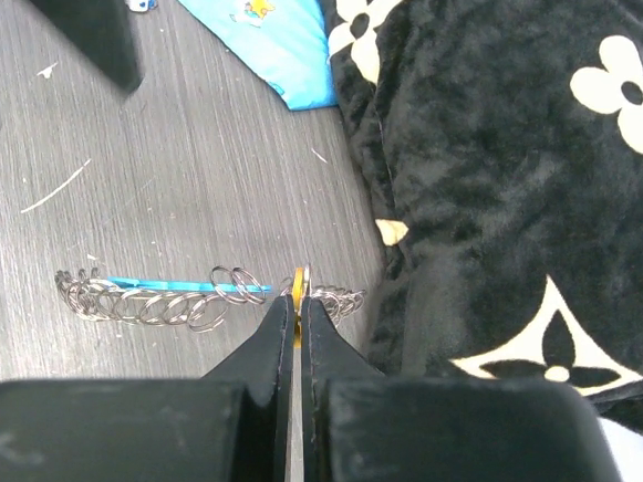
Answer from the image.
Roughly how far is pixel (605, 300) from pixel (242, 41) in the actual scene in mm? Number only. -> 453
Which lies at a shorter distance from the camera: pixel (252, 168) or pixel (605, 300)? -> pixel (605, 300)
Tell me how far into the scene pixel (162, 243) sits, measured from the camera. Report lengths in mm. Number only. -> 430
